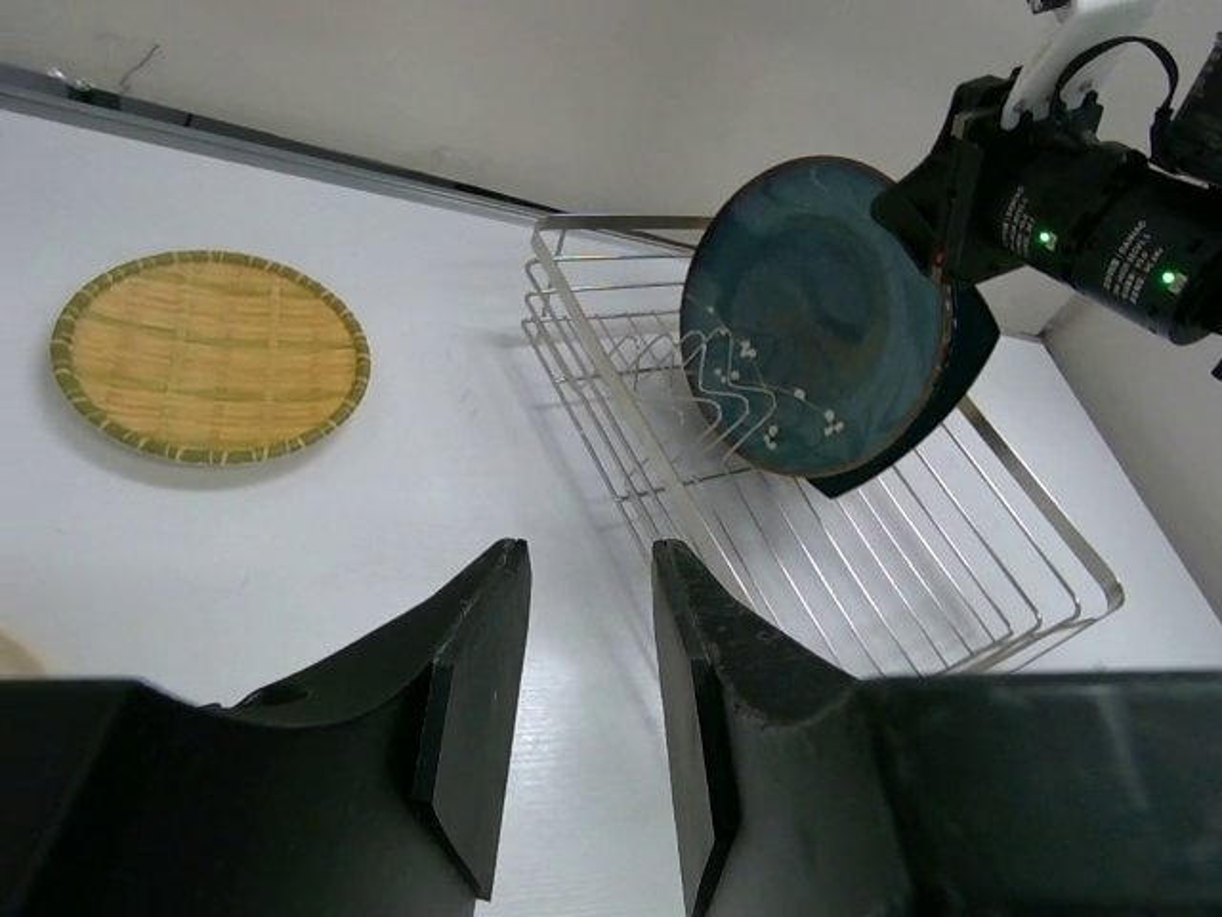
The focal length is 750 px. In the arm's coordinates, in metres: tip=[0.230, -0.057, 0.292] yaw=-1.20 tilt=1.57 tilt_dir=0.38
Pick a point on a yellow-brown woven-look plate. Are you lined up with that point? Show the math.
Yellow-brown woven-look plate: at (210, 358)
Going straight down, the gripper lands at: (395, 855)
Offset right in the image ≈ -0.169 m
Offset up in the image ≈ 0.274 m
Image right, in the arm's axes = (cos(yaw), sin(yaw)) = (cos(-1.20), sin(-1.20)) = (0.362, -0.932)
Image up, in the arm's axes = (-sin(yaw), cos(yaw)) = (0.932, 0.362)
Move = offset right · image right + offset up · image up = -0.169 · (0.362, -0.932) + 0.274 · (0.932, 0.362) = (0.194, 0.257) m
New position = tip + move = (0.230, -0.057) + (0.194, 0.257) = (0.424, 0.200) m
Distance to move = √(0.194² + 0.257²) = 0.322 m
Lined up (within 0.02 m)? 0.322 ≥ 0.02, so no
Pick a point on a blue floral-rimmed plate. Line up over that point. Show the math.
Blue floral-rimmed plate: at (821, 344)
Going straight down, the gripper lands at: (395, 855)
Offset right in the image ≈ 0.214 m
Offset up in the image ≈ 0.308 m
Image right, in the arm's axes = (cos(yaw), sin(yaw)) = (cos(-1.20), sin(-1.20)) = (0.362, -0.932)
Image up, in the arm's axes = (-sin(yaw), cos(yaw)) = (0.932, 0.362)
Move = offset right · image right + offset up · image up = 0.214 · (0.362, -0.932) + 0.308 · (0.932, 0.362) = (0.365, -0.088) m
New position = tip + move = (0.230, -0.057) + (0.365, -0.088) = (0.595, -0.145) m
Distance to move = √(0.365² + (-0.088)²) = 0.375 m
Lined up before the move (within 0.02 m)? 0.375 ≥ 0.02, so no
